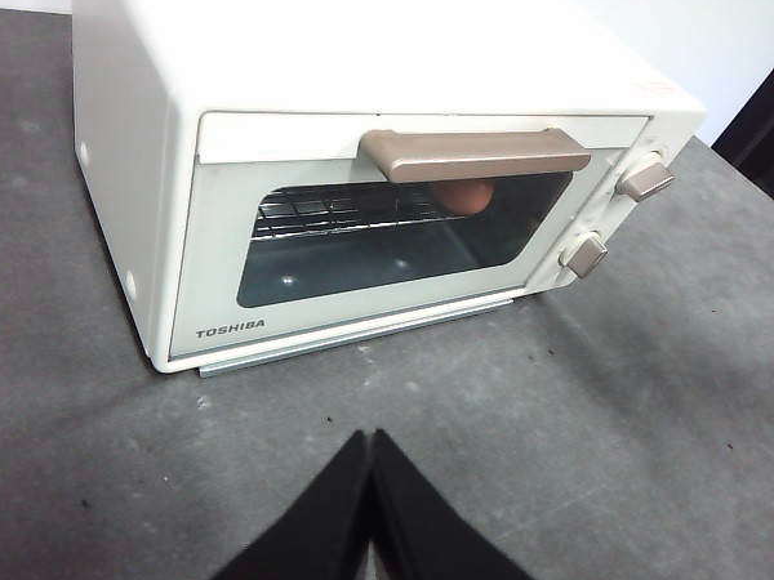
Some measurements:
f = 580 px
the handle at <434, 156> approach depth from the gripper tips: 165 mm.
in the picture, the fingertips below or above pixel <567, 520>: Above.
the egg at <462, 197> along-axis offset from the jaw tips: 271 mm.
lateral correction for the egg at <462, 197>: 58 mm right.
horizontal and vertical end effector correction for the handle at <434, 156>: 27 mm right, then 41 mm up.
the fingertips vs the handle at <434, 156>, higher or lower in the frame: Lower.
